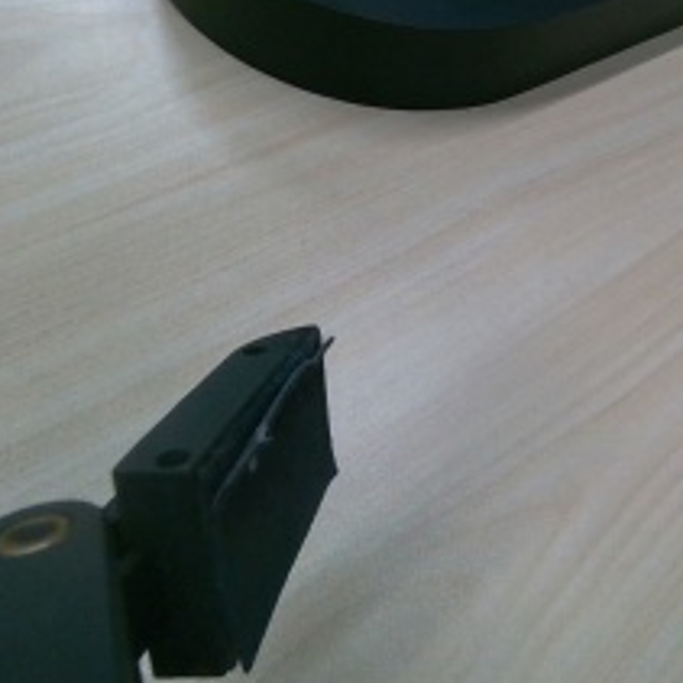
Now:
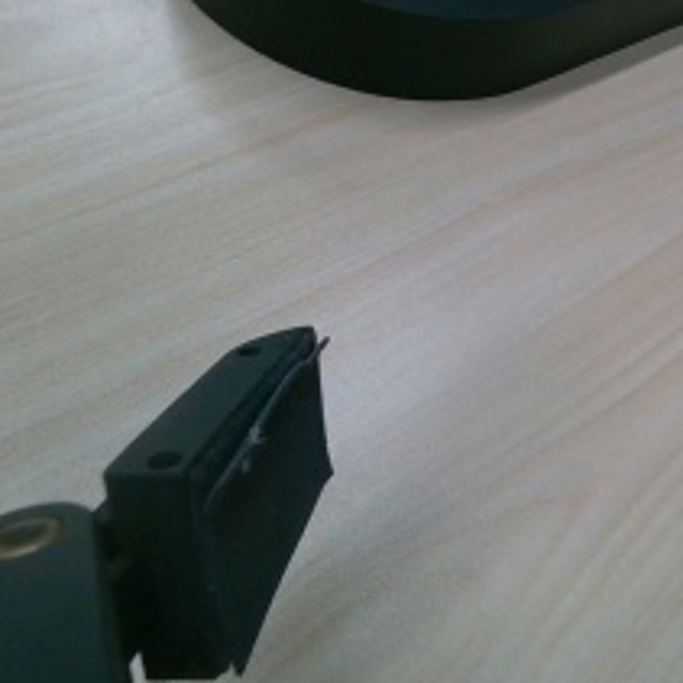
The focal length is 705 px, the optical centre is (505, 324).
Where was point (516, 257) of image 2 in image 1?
[506, 264]
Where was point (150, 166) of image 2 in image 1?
[142, 180]
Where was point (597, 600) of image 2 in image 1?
[588, 605]
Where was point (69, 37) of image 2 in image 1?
[62, 54]
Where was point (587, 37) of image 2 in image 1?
[576, 44]
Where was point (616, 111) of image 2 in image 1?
[607, 117]
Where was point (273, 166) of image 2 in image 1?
[264, 178]
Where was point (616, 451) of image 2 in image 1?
[607, 456]
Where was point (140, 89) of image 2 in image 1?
[132, 104]
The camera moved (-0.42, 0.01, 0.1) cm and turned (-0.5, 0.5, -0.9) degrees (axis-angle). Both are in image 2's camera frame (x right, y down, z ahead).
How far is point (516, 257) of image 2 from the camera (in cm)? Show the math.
In image 1: (506, 264)
Lens distortion: small
With the camera's turn undone = (506, 264) rotated by (0.5, -0.5, 0.9) degrees = (501, 258)
Shift in x = 501 - 516 = -15 px
Pixels from centre = 501 - 505 = -4 px
Depth = (focal length * move right - pixels from centre * move ahead) / shift = (705 * (-0.42) - (-4) * 0.1) / (-15) = (-296.1 - (-0.4)) / (-15) = -295.7 / (-15) = 19.7 cm
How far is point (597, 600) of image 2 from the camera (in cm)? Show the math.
In image 1: (588, 605)
Lens distortion: small
With the camera's turn undone = (588, 605) rotated by (0.5, -0.5, 0.9) degrees = (577, 599)
Shift in x = 577 - 597 = -20 px
Pixels from centre = 577 - 505 = 72 px
Depth = (focal length * move right - pixels from centre * move ahead) / shift = (705 * (-0.42) - 72 * 0.1) / (-20) = (-296.1 - 7.2) / (-20) = -303.3 / (-20) = 15.2 cm
